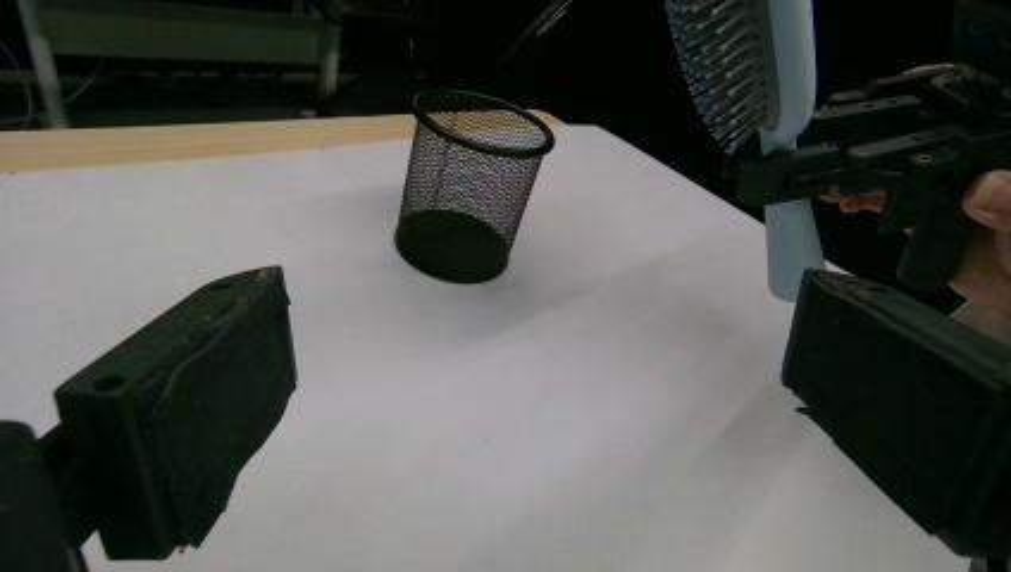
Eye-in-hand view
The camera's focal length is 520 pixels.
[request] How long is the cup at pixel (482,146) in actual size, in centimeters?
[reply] 12.7cm
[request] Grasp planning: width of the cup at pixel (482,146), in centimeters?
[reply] 7.8cm
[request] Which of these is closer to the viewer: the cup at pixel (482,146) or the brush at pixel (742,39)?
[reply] the brush
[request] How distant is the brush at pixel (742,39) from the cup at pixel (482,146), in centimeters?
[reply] 13.8cm
